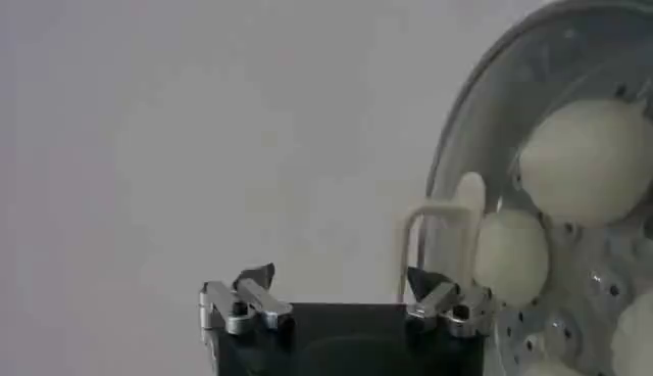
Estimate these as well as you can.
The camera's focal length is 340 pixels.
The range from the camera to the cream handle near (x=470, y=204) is 0.26 m.
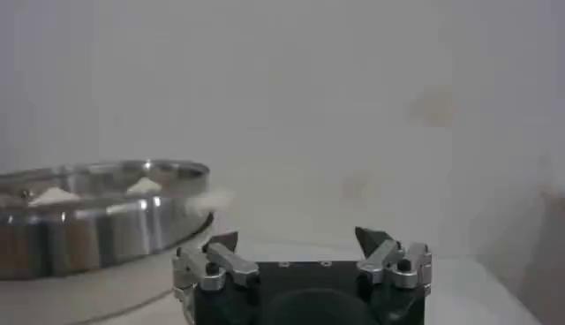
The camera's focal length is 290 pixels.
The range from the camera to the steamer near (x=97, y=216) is 0.28 m.
